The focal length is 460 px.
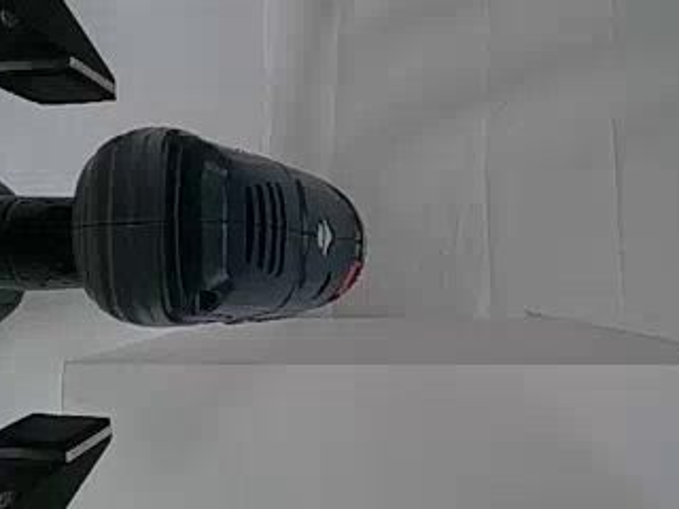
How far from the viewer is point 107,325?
31.4cm

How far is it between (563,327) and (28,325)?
40.1cm

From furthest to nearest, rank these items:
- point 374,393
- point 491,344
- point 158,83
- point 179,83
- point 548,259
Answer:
point 548,259
point 179,83
point 158,83
point 491,344
point 374,393

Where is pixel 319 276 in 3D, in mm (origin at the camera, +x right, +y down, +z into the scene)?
(-6, 6, 131)

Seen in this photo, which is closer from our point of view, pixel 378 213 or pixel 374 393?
pixel 374 393

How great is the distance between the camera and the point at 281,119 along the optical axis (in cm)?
84.0

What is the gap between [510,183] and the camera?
33.04 inches

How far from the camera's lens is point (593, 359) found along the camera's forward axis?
26.4 centimetres

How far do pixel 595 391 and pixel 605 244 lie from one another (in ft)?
2.22

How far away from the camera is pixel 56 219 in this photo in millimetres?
127

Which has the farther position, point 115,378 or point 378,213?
point 378,213

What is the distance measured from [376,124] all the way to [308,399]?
68.7cm

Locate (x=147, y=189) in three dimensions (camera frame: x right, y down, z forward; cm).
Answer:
(-3.8, -1.3, 8.9)

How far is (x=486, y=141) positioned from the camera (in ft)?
2.77

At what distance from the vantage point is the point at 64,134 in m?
0.28

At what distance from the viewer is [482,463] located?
0.25 meters

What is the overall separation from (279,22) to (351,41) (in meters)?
0.14

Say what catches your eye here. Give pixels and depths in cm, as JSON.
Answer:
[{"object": "drill", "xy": [217, 227], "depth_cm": 9.3}]
